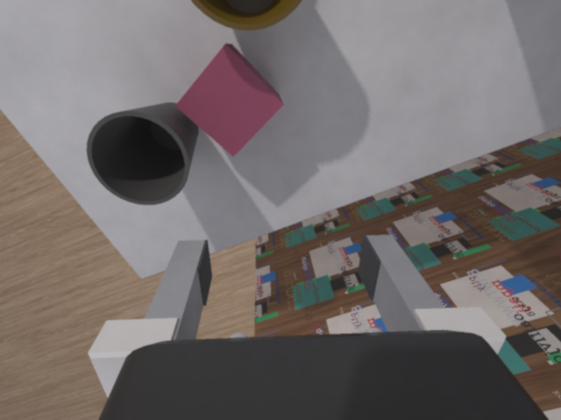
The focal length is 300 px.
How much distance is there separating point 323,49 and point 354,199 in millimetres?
151

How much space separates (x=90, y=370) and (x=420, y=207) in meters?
1.92

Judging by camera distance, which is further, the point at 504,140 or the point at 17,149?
the point at 17,149

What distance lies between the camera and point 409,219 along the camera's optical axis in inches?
32.47

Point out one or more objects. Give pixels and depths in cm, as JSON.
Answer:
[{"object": "cube", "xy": [230, 100], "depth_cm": 21.5}, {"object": "cup", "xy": [143, 152], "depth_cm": 25.1}]

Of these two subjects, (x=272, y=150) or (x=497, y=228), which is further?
(x=497, y=228)

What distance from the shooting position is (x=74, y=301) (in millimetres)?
1422

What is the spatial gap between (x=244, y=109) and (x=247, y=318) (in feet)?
4.86

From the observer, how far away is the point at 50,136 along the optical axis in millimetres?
272

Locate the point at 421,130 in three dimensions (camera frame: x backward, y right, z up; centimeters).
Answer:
(-29.3, 13.7, 7.7)

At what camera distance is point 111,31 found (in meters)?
0.24

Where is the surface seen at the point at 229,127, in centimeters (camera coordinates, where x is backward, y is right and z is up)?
(-22.4, -3.8, 6.2)

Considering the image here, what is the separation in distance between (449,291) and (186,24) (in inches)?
24.90

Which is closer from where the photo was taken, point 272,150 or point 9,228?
point 272,150

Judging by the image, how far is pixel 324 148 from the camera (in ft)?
0.97

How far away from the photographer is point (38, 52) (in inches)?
9.42

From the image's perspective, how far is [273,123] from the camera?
28.0cm

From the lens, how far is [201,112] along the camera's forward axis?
217 mm
